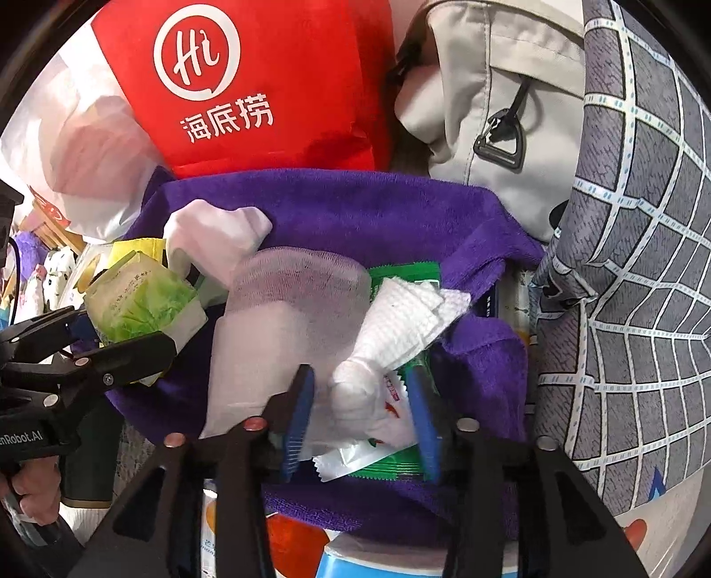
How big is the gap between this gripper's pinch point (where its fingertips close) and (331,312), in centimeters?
3.6

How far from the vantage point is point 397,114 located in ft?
0.527

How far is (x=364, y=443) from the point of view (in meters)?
0.119

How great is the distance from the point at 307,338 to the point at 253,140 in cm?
15.8

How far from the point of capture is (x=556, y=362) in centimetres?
11.1

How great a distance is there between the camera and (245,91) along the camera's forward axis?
132 mm

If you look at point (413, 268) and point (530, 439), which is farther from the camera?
point (413, 268)

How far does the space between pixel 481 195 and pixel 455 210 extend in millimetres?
21

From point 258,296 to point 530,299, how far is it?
0.168m

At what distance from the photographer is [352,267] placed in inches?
6.10

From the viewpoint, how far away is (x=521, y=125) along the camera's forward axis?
0.118 meters

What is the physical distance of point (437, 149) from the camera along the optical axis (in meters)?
0.178

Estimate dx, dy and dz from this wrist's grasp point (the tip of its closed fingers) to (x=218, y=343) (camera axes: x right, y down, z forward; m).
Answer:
(-0.078, -0.015, 0.003)

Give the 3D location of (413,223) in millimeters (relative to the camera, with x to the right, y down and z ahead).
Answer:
(35, -53, 176)

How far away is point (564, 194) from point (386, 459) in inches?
7.37

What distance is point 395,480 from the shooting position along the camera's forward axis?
0.371 feet

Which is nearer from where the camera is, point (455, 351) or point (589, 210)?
point (589, 210)

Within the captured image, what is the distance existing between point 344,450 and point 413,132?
0.202 meters

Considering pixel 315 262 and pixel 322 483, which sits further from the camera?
pixel 315 262

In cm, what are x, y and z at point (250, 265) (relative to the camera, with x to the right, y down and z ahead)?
(-6.6, -2.2, 15.2)

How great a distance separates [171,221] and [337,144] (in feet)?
0.431

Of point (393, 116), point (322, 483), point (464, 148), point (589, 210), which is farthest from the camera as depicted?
point (393, 116)

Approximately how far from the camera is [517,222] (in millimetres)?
157

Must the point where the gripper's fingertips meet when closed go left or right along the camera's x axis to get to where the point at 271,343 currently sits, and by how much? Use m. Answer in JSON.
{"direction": "left", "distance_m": 0.044}

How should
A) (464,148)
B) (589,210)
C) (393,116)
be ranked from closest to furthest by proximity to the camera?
1. (589,210)
2. (464,148)
3. (393,116)

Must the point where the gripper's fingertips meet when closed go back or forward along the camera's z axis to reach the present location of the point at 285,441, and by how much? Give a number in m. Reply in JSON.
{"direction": "back", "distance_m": 0.061}

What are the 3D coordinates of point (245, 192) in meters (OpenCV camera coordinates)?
(-0.097, -0.093, 0.204)
